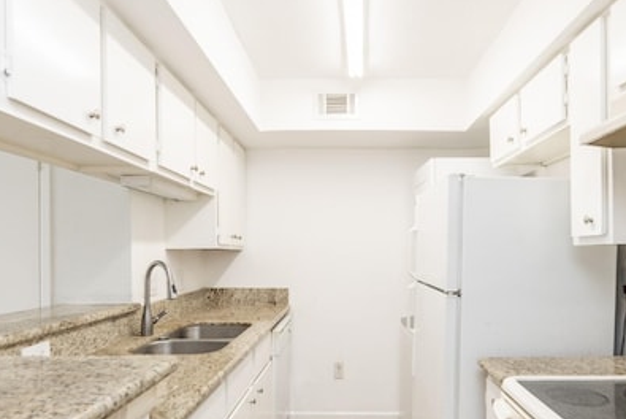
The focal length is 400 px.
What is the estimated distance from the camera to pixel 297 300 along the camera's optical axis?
10.6 ft

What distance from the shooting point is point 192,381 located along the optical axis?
1.27m

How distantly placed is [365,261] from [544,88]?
1.79 m

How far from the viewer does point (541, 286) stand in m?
1.63

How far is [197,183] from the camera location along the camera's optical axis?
226 cm

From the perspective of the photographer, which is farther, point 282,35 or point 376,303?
point 376,303

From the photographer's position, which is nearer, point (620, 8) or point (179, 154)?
point (620, 8)

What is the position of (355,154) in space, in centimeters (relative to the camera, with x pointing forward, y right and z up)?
(332, 36, 42)

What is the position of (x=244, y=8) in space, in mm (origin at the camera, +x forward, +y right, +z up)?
(2206, -336, 1000)

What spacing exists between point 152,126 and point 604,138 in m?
1.67

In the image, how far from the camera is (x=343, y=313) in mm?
3185

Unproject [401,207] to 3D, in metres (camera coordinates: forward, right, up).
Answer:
(3.23, 0.72, 0.00)

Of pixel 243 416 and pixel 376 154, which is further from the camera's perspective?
pixel 376 154

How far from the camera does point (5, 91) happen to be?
1.04 meters

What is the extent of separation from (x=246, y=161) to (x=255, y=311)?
4.07 feet

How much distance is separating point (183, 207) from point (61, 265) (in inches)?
32.9

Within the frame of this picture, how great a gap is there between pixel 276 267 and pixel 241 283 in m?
0.31

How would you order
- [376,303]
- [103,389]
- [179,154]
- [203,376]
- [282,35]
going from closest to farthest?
[103,389], [203,376], [179,154], [282,35], [376,303]

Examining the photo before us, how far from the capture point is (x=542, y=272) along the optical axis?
1.64 metres

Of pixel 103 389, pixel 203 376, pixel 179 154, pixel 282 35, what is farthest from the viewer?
pixel 282 35

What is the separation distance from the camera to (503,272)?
1.65 metres

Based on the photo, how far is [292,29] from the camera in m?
2.35

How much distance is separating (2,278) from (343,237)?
218 centimetres
